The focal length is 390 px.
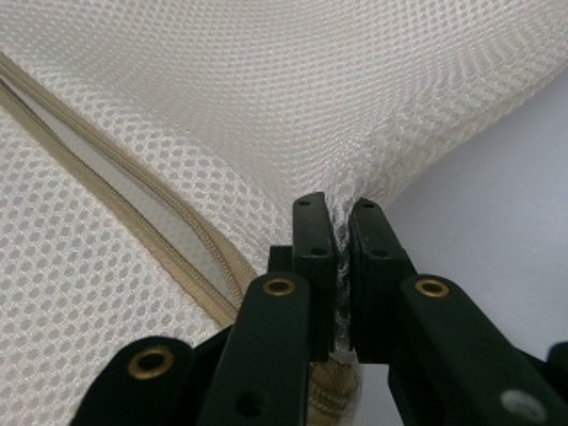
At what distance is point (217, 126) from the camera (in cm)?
17.5

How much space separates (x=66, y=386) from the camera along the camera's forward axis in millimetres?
103

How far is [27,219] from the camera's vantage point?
0.427 feet

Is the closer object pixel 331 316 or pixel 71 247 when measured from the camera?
pixel 331 316

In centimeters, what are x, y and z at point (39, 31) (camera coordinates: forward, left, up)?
(18.7, 11.6, 8.7)

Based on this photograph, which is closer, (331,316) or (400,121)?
(331,316)

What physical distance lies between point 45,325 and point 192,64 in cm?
13.5

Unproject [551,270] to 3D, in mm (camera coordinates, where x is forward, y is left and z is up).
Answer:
(131, -94, -20)

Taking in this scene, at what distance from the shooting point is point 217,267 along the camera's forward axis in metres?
0.109

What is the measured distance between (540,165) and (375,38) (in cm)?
9.5

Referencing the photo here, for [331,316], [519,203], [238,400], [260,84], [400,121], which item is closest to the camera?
[238,400]

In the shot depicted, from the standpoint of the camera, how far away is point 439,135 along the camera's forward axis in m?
0.115

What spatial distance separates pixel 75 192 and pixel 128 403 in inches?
3.98

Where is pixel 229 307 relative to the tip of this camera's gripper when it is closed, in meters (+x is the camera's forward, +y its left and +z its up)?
(-0.010, 0.027, -0.018)

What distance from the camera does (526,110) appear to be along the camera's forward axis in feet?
0.536

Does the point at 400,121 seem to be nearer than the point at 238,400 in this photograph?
No

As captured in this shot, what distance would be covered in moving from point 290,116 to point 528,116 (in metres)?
0.104

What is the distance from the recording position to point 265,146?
6.59 inches

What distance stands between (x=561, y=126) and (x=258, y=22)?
0.523ft

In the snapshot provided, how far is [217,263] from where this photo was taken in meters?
0.109

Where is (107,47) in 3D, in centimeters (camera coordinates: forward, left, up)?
(19.1, 8.6, 8.1)

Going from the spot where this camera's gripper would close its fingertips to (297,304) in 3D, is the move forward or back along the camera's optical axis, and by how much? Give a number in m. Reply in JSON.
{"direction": "back", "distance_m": 0.047}

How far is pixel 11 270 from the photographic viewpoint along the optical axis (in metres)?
0.122

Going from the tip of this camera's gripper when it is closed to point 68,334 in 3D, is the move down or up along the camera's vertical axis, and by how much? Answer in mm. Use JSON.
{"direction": "down", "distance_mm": 28}

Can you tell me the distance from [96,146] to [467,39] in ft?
0.505

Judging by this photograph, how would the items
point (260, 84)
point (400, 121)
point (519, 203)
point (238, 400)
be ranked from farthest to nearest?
point (260, 84) → point (519, 203) → point (400, 121) → point (238, 400)

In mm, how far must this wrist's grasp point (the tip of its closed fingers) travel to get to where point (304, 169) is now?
49
